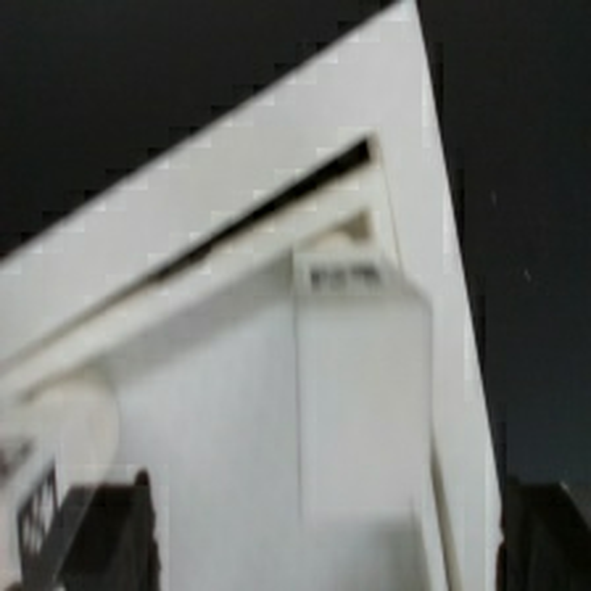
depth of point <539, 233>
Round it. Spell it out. Eighteen centimetres.
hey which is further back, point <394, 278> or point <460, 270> Point <460, 270>.
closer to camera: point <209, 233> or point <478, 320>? Point <209, 233>.
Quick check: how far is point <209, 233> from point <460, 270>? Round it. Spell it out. Nine centimetres.
